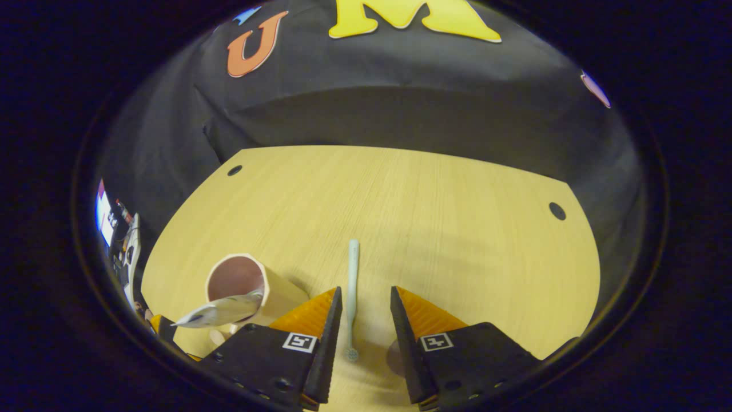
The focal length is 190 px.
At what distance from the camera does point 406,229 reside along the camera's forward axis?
0.25m

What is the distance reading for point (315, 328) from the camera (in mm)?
80

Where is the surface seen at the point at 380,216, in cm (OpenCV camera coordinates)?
(1.9, 0.9, 27.3)

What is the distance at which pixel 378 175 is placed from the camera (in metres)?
0.35

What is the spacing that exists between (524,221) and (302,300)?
357 millimetres

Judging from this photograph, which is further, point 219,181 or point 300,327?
point 219,181

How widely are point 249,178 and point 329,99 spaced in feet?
0.99

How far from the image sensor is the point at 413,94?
0.919ft

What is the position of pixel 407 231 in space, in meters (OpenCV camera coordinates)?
(0.054, 0.031, 0.245)

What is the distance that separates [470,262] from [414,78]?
36.4 centimetres

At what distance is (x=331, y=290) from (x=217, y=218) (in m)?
0.35

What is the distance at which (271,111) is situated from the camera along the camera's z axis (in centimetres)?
40.9

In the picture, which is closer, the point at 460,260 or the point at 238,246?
the point at 460,260

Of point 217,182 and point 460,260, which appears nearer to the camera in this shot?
point 460,260

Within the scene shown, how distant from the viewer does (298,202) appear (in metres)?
0.32

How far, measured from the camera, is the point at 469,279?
18.6 centimetres

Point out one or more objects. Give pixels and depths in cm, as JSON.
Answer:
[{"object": "toothbrush", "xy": [351, 286], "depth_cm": 19.6}]

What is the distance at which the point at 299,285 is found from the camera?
0.680 ft
